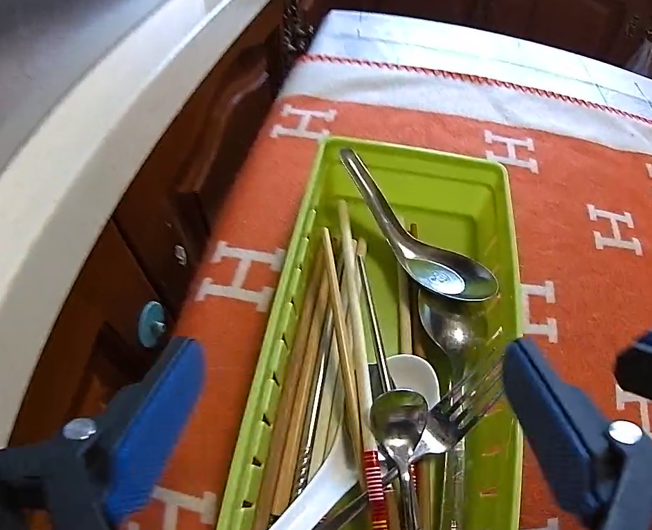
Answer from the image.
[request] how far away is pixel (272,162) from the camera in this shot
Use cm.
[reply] Around 30.8 centimetres.
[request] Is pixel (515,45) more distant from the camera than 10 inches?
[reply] Yes.
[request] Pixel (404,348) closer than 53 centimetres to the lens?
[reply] Yes.
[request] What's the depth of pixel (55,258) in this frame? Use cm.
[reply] Around 16.5 centimetres.
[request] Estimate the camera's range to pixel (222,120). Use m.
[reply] Around 0.390 metres.
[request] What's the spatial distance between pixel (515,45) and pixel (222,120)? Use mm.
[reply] Around 369 millimetres.
